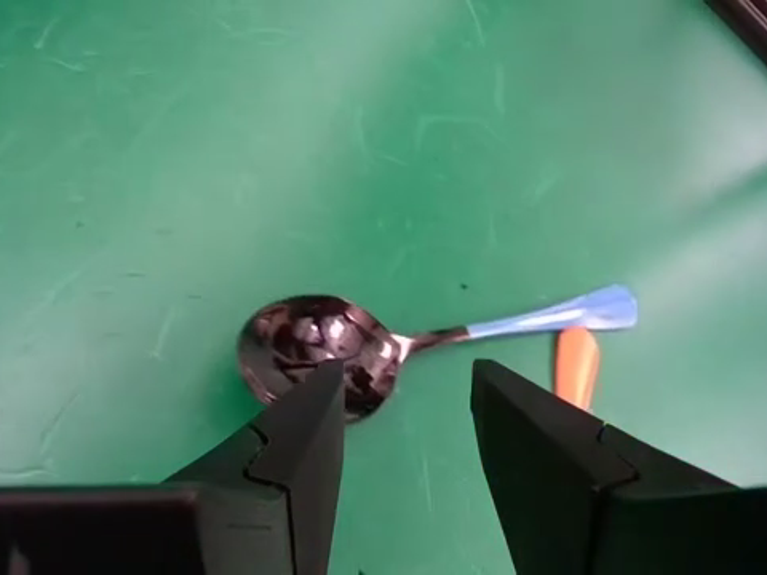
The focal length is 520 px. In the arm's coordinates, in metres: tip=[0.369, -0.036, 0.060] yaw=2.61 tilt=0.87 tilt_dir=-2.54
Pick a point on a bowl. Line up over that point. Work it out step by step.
Bowl: pixel (317, 342)
Spot straight below the gripper: (311, 423)
Error right in the picture ≈ -0.011 m
Error up in the picture ≈ 0.015 m
Picture right, in the arm's axes = (cos(yaw), sin(yaw)) = (cos(2.61), sin(2.61)) = (-0.862, 0.507)
Picture up, in the arm's axes = (-sin(yaw), cos(yaw)) = (-0.507, -0.862)
Move = error right × picture right + error up × picture up = -0.011 × (-0.862, 0.507) + 0.015 × (-0.507, -0.862) = (0.002, -0.019) m
Goal = tip + move = (0.369, -0.036) + (0.002, -0.019) = (0.371, -0.055) m
Length of the move = √(0.002² + (-0.019)²) = 0.019 m
Lined up before moving (within 0.02 m)? 0.019 < 0.02, so yes
